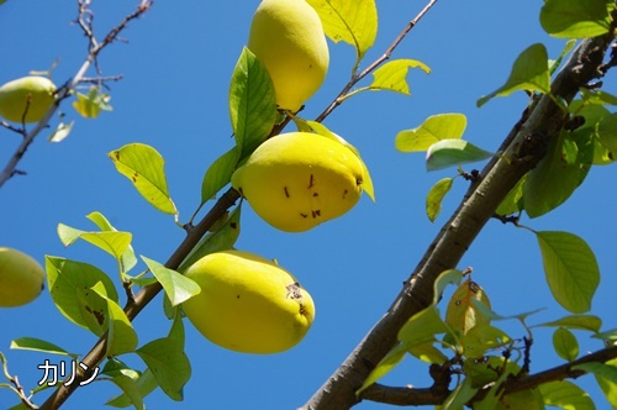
depth at the yellowing leaf seen at <144, 173> - 924 millimeters
3D distance between the green leaf seen at <251, 103> and the yellow quince fruit seen at <300, 180> - 108 millimeters
the point at <460, 299>–the yellowing leaf seen at <144, 173> distance - 297 millimeters
the green leaf seen at <251, 103> depth estimate - 890 millimeters
camera depth of the yellow quince fruit seen at <300, 180> - 816 millimeters
the point at <426, 132> depth estimate - 913 millimeters
